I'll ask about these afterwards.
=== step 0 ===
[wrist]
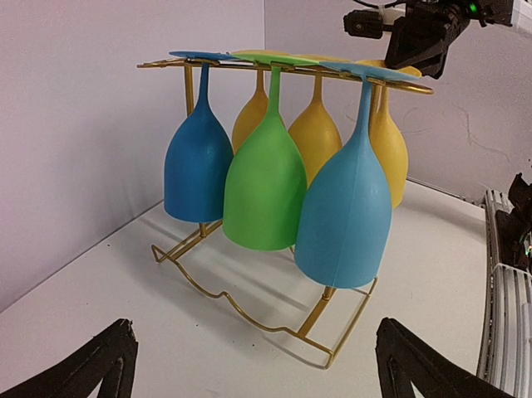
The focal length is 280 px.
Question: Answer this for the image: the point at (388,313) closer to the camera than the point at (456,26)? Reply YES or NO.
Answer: NO.

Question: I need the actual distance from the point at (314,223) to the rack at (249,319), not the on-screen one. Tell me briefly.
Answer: Around 23.4 cm.

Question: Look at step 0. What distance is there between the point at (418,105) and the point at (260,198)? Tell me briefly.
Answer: Close to 62.8 cm.

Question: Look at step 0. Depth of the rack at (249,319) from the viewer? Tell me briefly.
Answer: Roughly 38.7 cm from the viewpoint.

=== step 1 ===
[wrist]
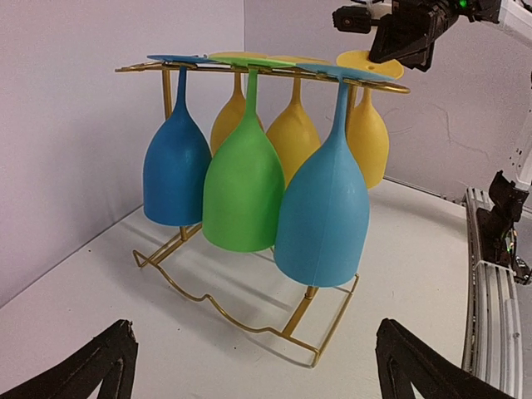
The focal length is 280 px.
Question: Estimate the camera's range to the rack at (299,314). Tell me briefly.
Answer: Maybe 38.3 cm.

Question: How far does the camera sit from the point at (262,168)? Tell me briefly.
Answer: The depth is 23.7 cm.

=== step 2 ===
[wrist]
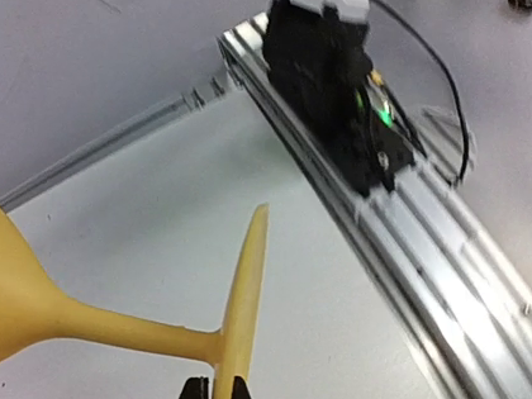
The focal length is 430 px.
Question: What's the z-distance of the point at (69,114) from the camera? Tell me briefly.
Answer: Roughly 50.3 cm from the viewpoint.

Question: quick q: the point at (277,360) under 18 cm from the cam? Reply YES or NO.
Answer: NO.

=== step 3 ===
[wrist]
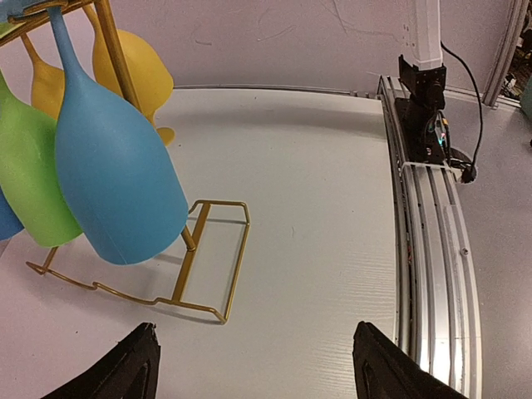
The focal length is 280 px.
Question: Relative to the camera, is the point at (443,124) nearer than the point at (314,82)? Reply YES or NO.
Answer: YES.

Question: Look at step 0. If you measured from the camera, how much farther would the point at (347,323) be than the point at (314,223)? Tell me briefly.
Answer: By about 15.0 cm.

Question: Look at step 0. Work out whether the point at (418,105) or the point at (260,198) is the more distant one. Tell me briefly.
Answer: That would be the point at (418,105).

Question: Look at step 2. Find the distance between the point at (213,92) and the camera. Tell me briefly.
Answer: 55.4 cm from the camera.

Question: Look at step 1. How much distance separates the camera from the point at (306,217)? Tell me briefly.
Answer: It's 21.9 cm away.

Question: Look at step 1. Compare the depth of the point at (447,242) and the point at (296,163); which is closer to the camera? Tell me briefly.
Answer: The point at (296,163) is in front.

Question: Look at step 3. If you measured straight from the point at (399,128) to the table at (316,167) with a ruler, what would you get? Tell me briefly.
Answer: 19.5 cm

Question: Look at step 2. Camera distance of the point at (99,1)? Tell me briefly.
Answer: The point at (99,1) sits about 41.5 cm away.

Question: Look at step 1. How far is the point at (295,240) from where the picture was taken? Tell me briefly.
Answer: Close to 22.9 cm.

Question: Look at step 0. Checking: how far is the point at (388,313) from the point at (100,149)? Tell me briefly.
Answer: About 59.3 cm apart.

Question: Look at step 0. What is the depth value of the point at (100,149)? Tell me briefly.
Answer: Looks like 49.3 cm.

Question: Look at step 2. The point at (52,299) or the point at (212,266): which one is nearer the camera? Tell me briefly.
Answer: It's the point at (52,299).

